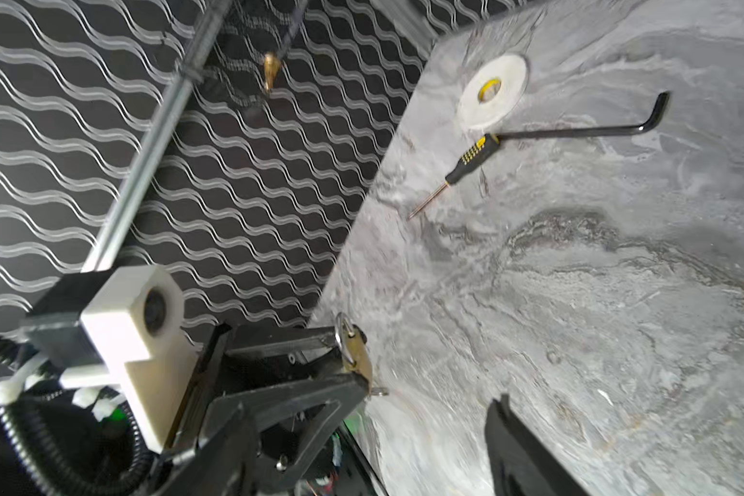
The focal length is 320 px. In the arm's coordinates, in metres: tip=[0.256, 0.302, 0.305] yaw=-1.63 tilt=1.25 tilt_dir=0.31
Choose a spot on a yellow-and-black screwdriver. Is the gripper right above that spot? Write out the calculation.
Yellow-and-black screwdriver: pixel (467, 158)
Where the gripper would land: (637, 460)
Gap right in the image ~ -0.059 m
Gap up in the image ~ 0.358 m
Image right, in the arm's axes = (cos(yaw), sin(yaw)) = (cos(-1.63), sin(-1.63)) = (-0.059, -0.998)
Image up, in the arm's axes = (-sin(yaw), cos(yaw)) = (0.998, -0.059)
Move = gap right * image right + gap up * image up = -0.059 * (-0.059, -0.998) + 0.358 * (0.998, -0.059) = (0.361, 0.038) m
New position = tip + move = (0.256, 0.302) + (0.361, 0.038) = (0.617, 0.340) m
Distance to move = sqrt(0.361**2 + 0.038**2) = 0.363 m
Lined up (within 0.02 m)? 0.363 >= 0.02, so no
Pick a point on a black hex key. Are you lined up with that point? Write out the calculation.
Black hex key: pixel (576, 131)
Where the gripper would land: (637, 460)
Gap right in the image ~ 0.070 m (as if seen from straight overhead; perspective puts the point's pixel left of the landing spot)
Gap up in the image ~ 0.313 m
Image right, in the arm's axes = (cos(yaw), sin(yaw)) = (cos(-1.63), sin(-1.63)) = (-0.059, -0.998)
Image up, in the arm's axes = (-sin(yaw), cos(yaw)) = (0.998, -0.059)
Move = gap right * image right + gap up * image up = 0.070 * (-0.059, -0.998) + 0.313 * (0.998, -0.059) = (0.308, -0.088) m
New position = tip + move = (0.256, 0.302) + (0.308, -0.088) = (0.564, 0.214) m
Distance to move = sqrt(0.308**2 + (-0.088)**2) = 0.320 m
Lined up (within 0.02 m)? 0.320 >= 0.02, so no
